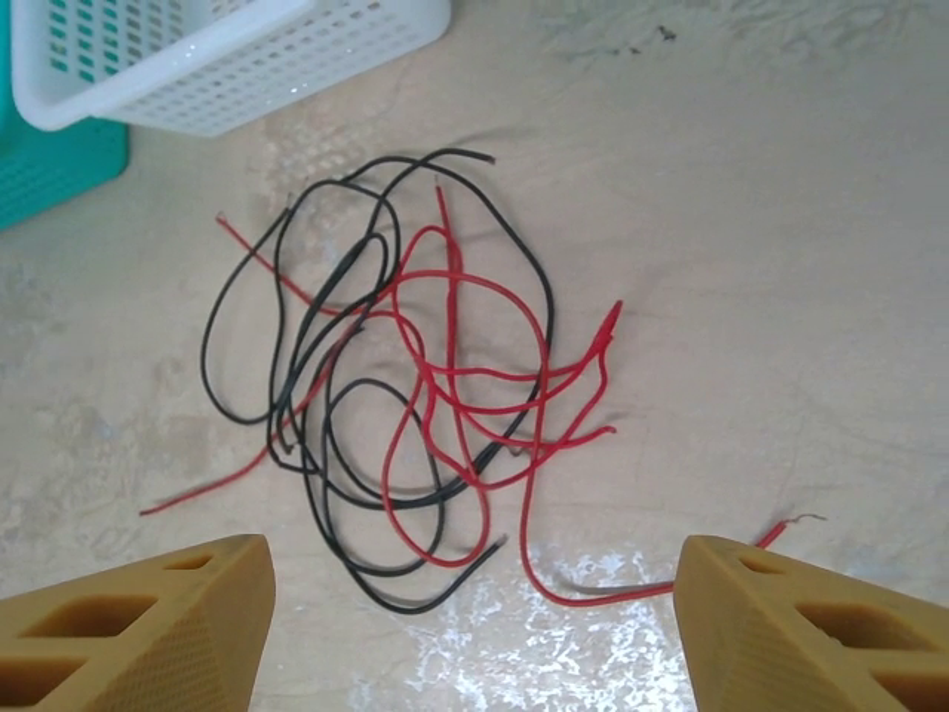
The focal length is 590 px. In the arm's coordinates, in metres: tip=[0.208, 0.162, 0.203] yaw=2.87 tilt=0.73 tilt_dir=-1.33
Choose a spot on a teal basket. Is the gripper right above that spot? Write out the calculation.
Teal basket: pixel (54, 166)
Where the gripper would land: (648, 486)
Offset right in the picture ≈ -0.375 m
Offset up in the picture ≈ 0.206 m
Picture right, in the arm's axes = (cos(yaw), sin(yaw)) = (cos(2.87), sin(2.87)) = (-0.963, 0.268)
Picture up, in the arm's axes = (-sin(yaw), cos(yaw)) = (-0.268, -0.963)
Move = offset right * picture right + offset up * picture up = -0.375 * (-0.963, 0.268) + 0.206 * (-0.268, -0.963) = (0.306, -0.299) m
Target = tip + move = (0.208, 0.162) + (0.306, -0.299) = (0.514, -0.137) m
Length of the move = sqrt(0.306^2 + (-0.299)^2) = 0.428 m
Lined up (within 0.02 m)? 0.428 >= 0.02, so no
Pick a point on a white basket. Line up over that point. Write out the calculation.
White basket: pixel (199, 67)
Where the gripper would land: (648, 486)
Offset right in the picture ≈ -0.182 m
Offset up in the picture ≈ 0.195 m
Picture right, in the arm's axes = (cos(yaw), sin(yaw)) = (cos(2.87), sin(2.87)) = (-0.963, 0.268)
Picture up, in the arm's axes = (-sin(yaw), cos(yaw)) = (-0.268, -0.963)
Move = offset right * picture right + offset up * picture up = -0.182 * (-0.963, 0.268) + 0.195 * (-0.268, -0.963) = (0.123, -0.237) m
Target = tip + move = (0.208, 0.162) + (0.123, -0.237) = (0.331, -0.075) m
Length of the move = sqrt(0.123^2 + (-0.237)^2) = 0.267 m
Lined up already (within 0.02 m)? 0.267 >= 0.02, so no
